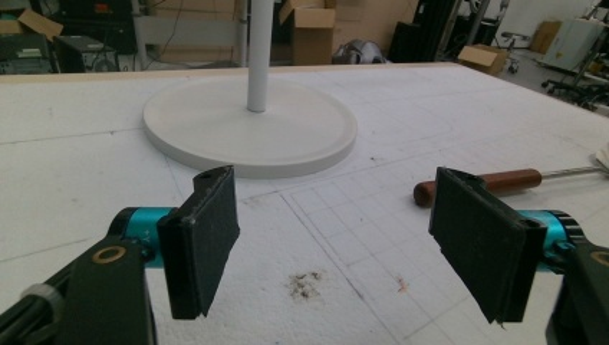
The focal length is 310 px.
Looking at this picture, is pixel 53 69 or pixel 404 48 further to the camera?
pixel 404 48

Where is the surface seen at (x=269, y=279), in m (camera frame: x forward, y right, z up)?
(0.170, -0.019, -0.058)

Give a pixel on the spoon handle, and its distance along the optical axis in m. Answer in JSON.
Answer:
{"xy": [512, 181], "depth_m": 0.264}

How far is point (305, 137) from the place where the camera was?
0.288 m

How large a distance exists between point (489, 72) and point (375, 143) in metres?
2.859

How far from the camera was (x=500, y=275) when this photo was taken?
7.2cm

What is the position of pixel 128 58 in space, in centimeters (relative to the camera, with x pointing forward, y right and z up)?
(227.6, -129.5, 84.1)

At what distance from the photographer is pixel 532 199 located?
0.894 feet

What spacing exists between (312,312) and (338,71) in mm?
440

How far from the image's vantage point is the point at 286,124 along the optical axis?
30.6cm

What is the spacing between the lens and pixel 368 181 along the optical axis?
261 mm

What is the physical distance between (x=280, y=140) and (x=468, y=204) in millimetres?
206

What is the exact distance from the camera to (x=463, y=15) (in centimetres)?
341.3

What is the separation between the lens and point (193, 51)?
2408 millimetres

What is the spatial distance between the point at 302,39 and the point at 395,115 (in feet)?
6.730

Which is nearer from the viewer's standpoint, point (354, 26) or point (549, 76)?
point (354, 26)

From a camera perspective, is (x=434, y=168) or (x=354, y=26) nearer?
(x=434, y=168)

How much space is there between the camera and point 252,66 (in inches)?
11.57
